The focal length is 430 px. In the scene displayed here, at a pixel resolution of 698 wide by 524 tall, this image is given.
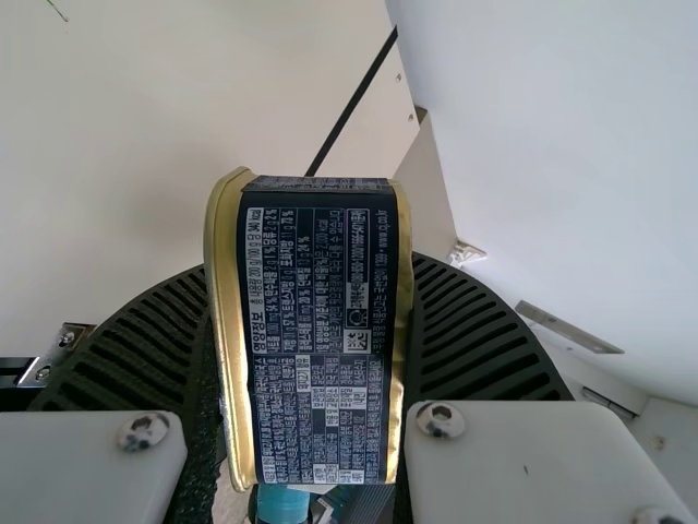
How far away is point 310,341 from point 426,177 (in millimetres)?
1036

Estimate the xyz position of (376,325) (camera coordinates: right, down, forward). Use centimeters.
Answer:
(0.7, 1.7, 10.4)

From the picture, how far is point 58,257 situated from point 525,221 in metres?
1.048

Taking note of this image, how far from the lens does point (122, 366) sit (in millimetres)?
86

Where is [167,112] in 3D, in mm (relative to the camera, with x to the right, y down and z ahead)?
(-175, -137, 408)

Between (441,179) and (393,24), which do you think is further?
(441,179)

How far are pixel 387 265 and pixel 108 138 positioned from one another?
0.366 metres

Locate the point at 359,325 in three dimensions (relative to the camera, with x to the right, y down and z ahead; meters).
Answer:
(0.002, 0.017, 0.104)

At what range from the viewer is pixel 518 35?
593 mm

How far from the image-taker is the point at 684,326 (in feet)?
3.908

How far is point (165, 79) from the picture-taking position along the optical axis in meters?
0.389

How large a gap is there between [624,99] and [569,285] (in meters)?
0.918

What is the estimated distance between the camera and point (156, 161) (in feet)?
1.391

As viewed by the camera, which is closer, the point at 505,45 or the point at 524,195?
the point at 505,45

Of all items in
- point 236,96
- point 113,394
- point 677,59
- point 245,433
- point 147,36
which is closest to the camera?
point 113,394

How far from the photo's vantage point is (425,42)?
71.0 cm

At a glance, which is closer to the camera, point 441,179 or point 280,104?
point 280,104

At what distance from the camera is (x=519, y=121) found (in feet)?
2.526

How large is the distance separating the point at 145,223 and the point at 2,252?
0.129 m

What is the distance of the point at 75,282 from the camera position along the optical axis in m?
0.413

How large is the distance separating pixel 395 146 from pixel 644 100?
42.2 centimetres

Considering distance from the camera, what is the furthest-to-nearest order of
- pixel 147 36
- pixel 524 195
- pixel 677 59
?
pixel 524 195
pixel 677 59
pixel 147 36

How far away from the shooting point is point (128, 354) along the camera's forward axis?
0.288 ft
